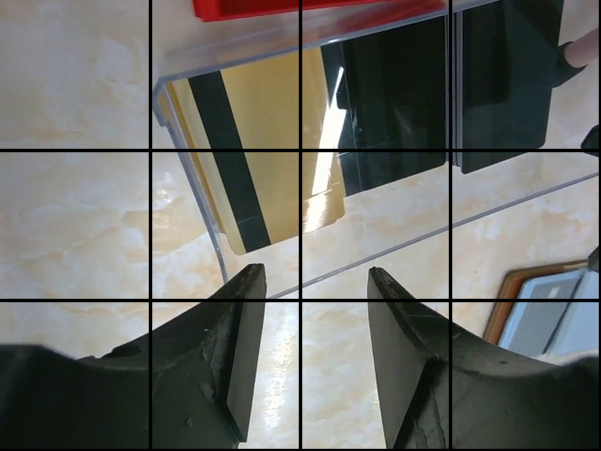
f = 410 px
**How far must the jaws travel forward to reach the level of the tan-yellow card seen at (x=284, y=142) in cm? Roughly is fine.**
6

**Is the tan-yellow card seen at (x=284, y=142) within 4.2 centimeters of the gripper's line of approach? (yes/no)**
Yes

